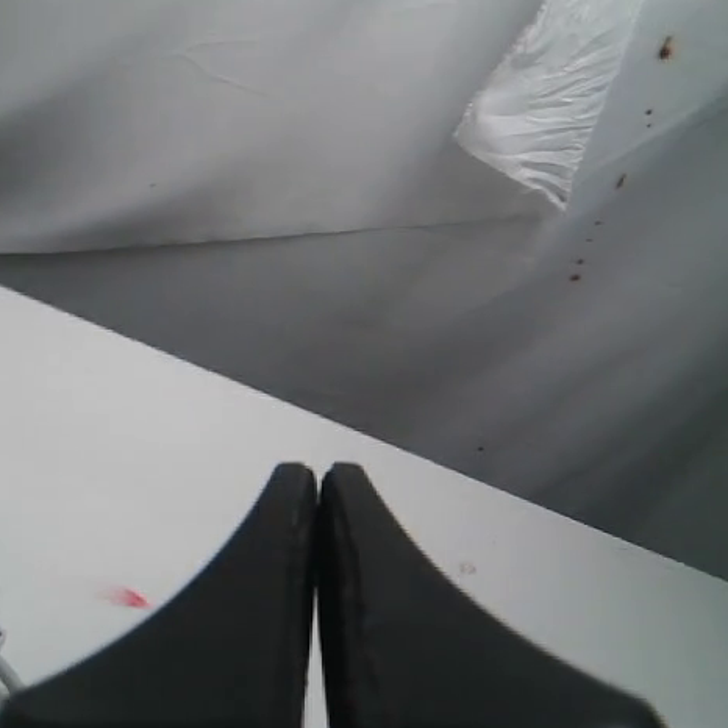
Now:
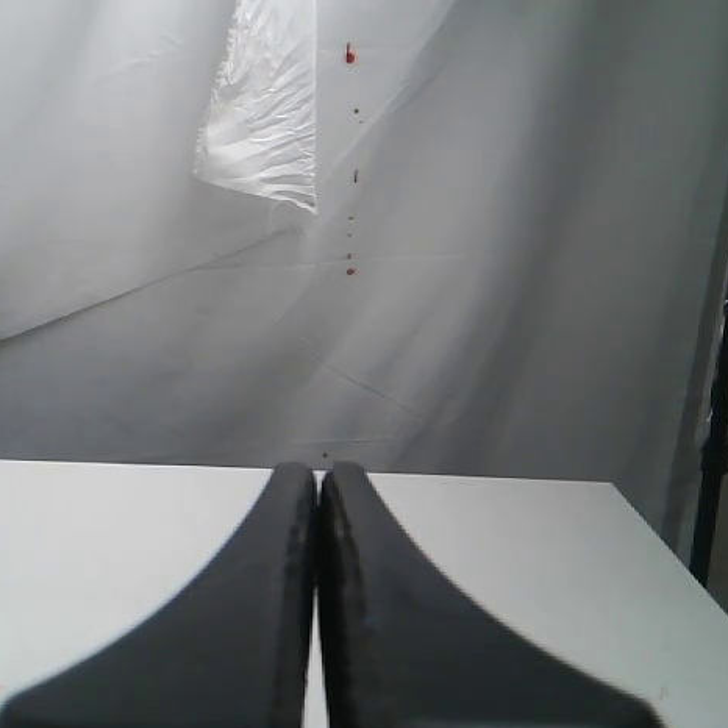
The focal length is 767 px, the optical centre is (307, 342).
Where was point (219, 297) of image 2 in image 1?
[433, 263]
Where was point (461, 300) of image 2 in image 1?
[689, 345]
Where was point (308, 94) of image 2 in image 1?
[603, 83]
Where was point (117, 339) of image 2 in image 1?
[322, 273]
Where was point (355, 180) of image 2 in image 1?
[619, 185]
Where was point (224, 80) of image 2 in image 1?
[521, 47]
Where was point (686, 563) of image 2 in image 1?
out of view
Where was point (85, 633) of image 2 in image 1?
hidden
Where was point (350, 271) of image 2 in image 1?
[575, 277]
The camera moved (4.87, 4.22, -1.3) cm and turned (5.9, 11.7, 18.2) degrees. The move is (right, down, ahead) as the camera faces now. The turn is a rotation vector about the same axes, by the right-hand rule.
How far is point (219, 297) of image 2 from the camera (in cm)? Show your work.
Match in image 1: (433, 263)
Lens distortion: small
Corrected for the turn = (433, 263) rotated by (-5.9, -11.7, -18.2) degrees = (259, 331)
Disparity in x = 259 − 219 = 40 px
Pixels from centre = 259 − 307 = -48 px
Depth = (focal length × move right − pixels from centre × move ahead) ÷ disparity = (767 × 4.87 − (-48) × (-1.3)) ÷ 40 = (3735.29 − 62.4) ÷ 40 = 3672.89 ÷ 40 = 91.8 cm
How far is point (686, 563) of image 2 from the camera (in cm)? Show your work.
Match in image 1: out of view, so can't triangulate
Estimated depth ≈ 98.1 cm
